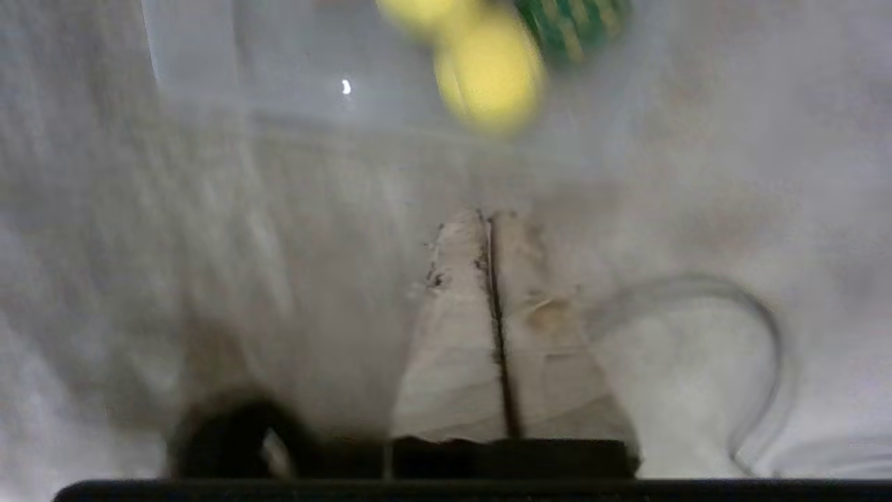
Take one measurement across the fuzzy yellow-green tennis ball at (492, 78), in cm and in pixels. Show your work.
Actual span ≈ 6.2 cm
Edge pixels: (450, 110), (536, 46)
Span in the image = √((536 - 450)² + (110 - 46)²) = 107 px
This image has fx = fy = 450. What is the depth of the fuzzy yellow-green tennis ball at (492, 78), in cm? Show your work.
Depth = focal length × actual span / span in the image = 450 × 6.2 / 107 = 26.1 cm
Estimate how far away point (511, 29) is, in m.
0.248
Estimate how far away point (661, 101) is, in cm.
31.1
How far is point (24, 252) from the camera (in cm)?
41.7
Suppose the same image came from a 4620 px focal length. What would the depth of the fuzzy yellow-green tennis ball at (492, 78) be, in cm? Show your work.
Depth = focal length × actual span / span in the image = 4620 × 6.2 / 107 = 267.7 cm
